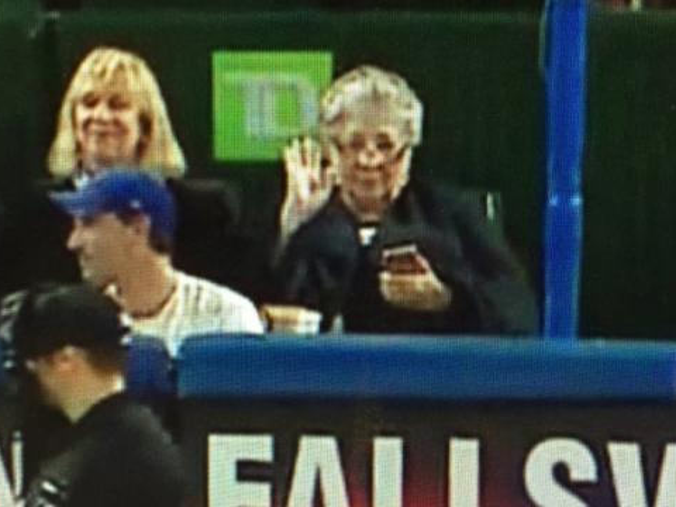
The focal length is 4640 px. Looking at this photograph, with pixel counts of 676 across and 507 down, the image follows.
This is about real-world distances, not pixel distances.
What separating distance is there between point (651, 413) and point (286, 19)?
307 centimetres

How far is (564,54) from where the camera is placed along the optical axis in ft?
22.2

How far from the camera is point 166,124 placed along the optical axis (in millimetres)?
7932

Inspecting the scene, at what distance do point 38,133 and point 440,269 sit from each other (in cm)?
141

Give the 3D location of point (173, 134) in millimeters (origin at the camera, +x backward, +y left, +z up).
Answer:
(-8260, 292, 212)

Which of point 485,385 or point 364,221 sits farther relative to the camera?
point 364,221

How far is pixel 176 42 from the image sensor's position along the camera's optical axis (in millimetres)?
8408

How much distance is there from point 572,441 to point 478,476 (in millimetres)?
119

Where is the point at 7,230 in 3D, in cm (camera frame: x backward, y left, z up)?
(-788, 56, 4)

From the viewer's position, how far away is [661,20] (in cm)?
830

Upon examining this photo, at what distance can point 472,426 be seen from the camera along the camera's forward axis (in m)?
5.42

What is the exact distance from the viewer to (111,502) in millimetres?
5482

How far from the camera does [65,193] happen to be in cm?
750

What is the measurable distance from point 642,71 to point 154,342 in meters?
2.89

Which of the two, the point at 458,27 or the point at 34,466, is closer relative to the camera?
the point at 34,466

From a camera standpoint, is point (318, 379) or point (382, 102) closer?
point (318, 379)

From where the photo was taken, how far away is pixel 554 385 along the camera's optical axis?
17.7ft

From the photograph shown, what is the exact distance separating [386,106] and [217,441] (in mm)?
2223

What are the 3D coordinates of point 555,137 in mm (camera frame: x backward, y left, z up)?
(-6826, -320, 171)

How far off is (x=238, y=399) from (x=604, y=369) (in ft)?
1.42

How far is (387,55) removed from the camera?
27.4 feet
